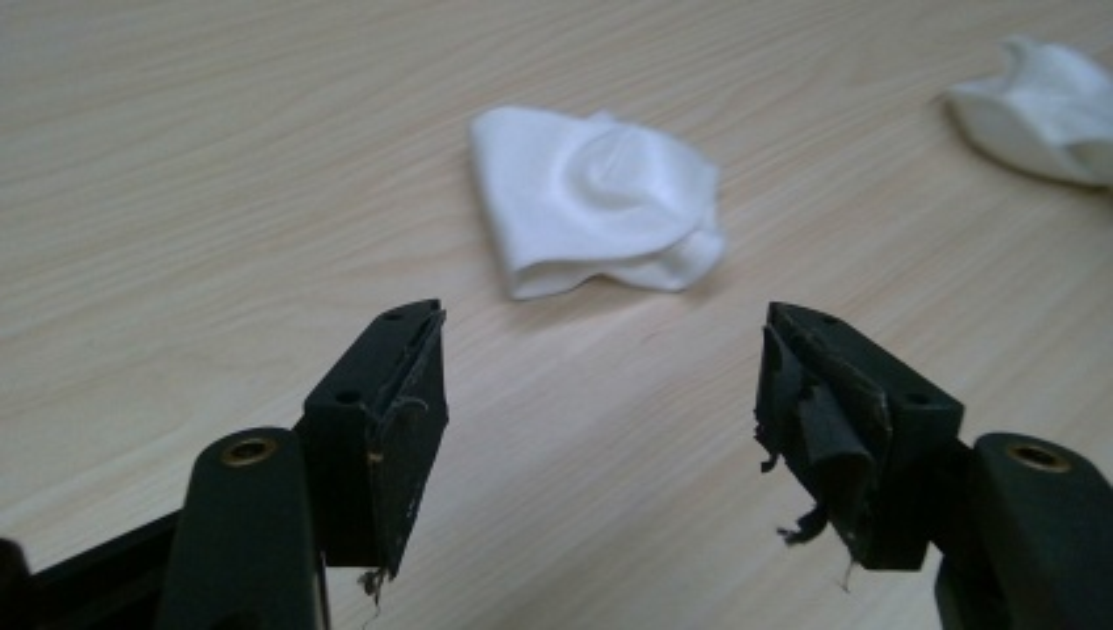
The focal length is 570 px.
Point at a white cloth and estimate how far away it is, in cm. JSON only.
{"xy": [597, 190], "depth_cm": 19.5}
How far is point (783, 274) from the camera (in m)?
0.202
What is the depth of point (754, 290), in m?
0.197
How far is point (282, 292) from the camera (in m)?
0.184
